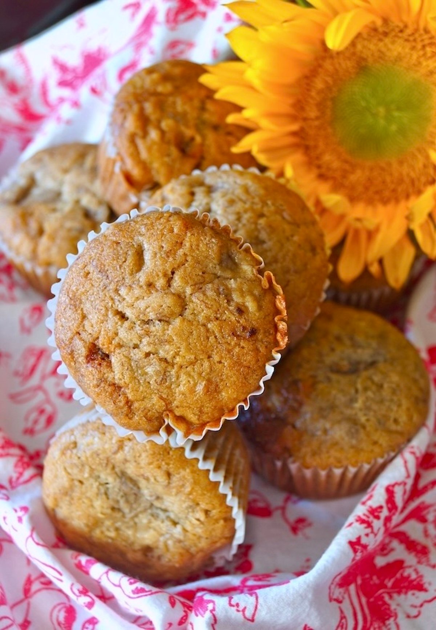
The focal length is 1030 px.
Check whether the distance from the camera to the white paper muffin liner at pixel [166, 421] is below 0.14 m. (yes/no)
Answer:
No.
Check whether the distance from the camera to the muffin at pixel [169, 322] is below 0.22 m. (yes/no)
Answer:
No.
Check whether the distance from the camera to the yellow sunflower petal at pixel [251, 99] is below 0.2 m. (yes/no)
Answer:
No.
